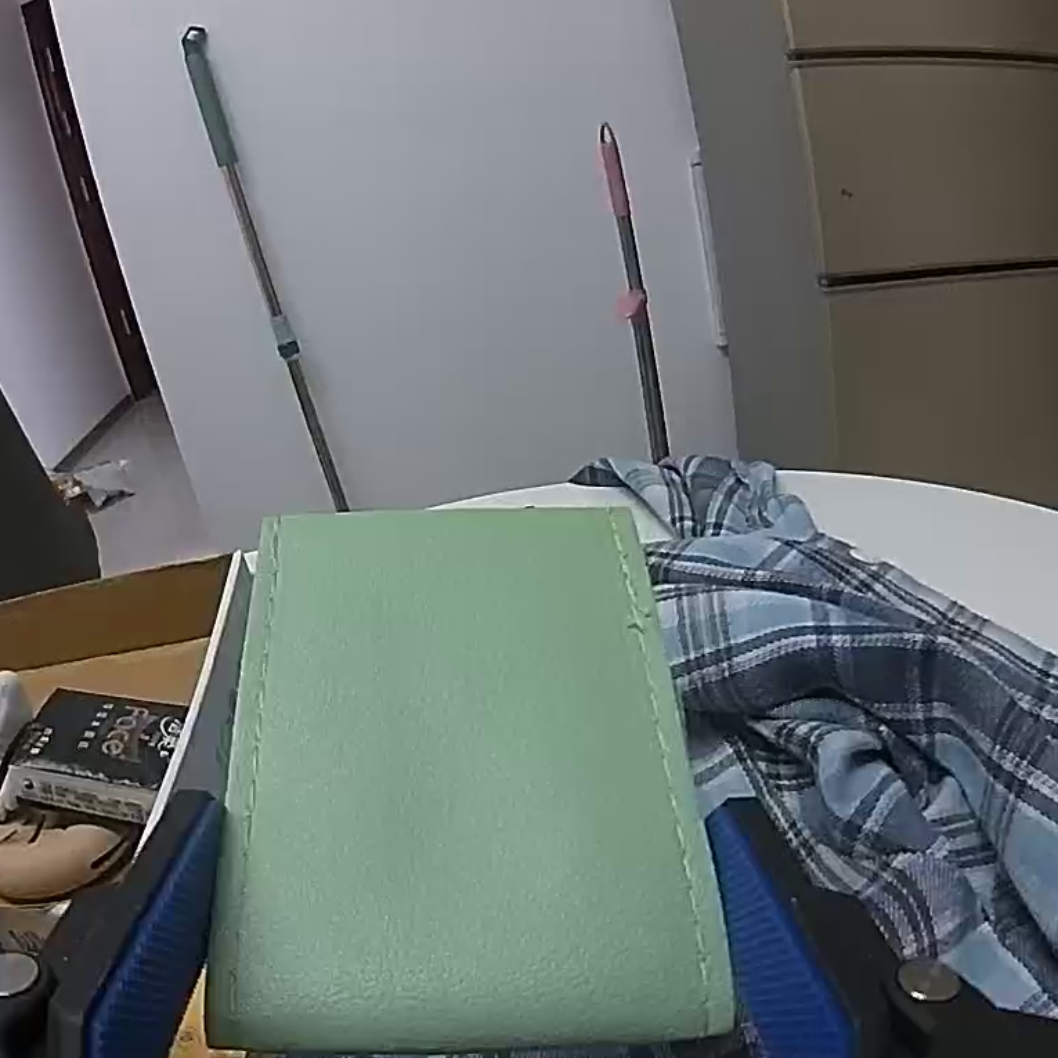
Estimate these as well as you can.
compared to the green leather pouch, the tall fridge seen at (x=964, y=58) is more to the right in this shot.
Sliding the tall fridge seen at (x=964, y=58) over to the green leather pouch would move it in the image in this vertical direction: down.
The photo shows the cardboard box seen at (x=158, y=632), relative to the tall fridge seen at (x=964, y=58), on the left.
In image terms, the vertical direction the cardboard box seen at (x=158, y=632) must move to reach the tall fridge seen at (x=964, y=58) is up.
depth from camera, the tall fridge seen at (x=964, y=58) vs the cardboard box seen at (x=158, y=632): farther
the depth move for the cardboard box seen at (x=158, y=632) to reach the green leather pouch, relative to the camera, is closer
